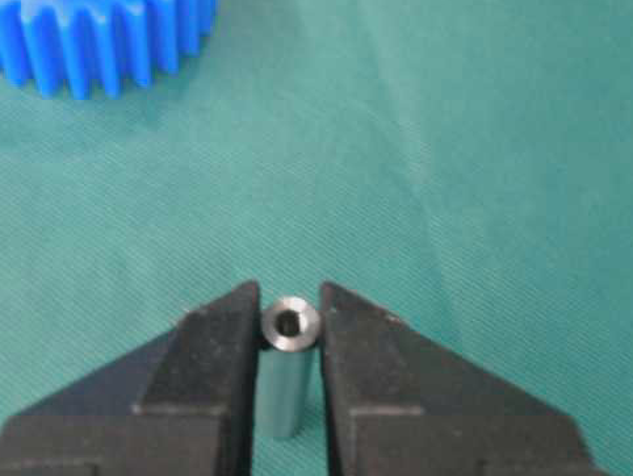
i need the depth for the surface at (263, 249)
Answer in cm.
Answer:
22.3 centimeters
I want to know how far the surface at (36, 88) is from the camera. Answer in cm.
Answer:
24.3 centimeters
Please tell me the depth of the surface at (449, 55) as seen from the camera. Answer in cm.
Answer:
26.7 centimeters
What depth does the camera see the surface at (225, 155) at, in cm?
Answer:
23.8 centimeters
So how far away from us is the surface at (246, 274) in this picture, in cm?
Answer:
21.9 centimeters
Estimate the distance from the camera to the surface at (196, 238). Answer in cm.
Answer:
22.3 centimeters
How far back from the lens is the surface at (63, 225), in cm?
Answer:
22.1 centimeters
